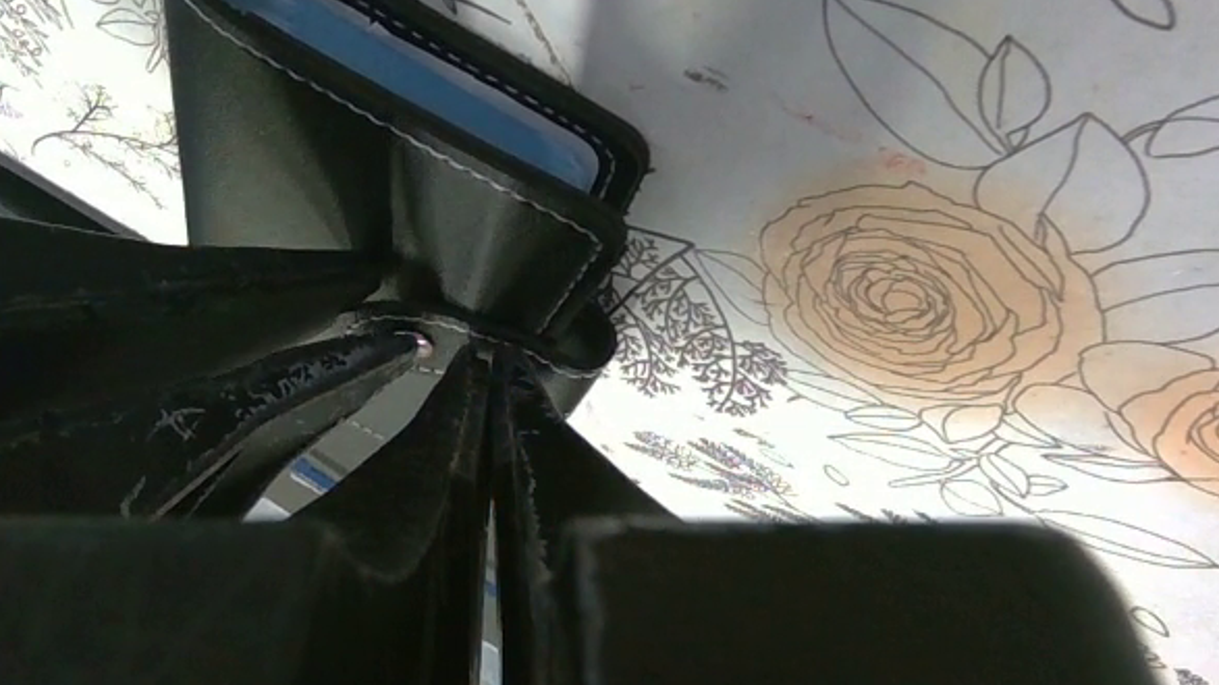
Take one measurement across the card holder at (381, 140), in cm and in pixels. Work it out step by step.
Physical size ≈ 7.1 cm
Edge pixels: (169, 43), (596, 287)
Size in the image = √((596 - 169)² + (287 - 43)²) = 492 px
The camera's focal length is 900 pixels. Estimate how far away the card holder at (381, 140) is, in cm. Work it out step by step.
Distance from the camera = focal length · physical size / size in the image = 900 · 7.1 / 492 = 13.0 cm
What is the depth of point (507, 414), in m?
0.109
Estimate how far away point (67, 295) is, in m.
0.098
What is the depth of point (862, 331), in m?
0.122
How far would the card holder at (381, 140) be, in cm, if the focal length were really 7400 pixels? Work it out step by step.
Distance from the camera = focal length · physical size / size in the image = 7400 · 7.1 / 492 = 106.8 cm
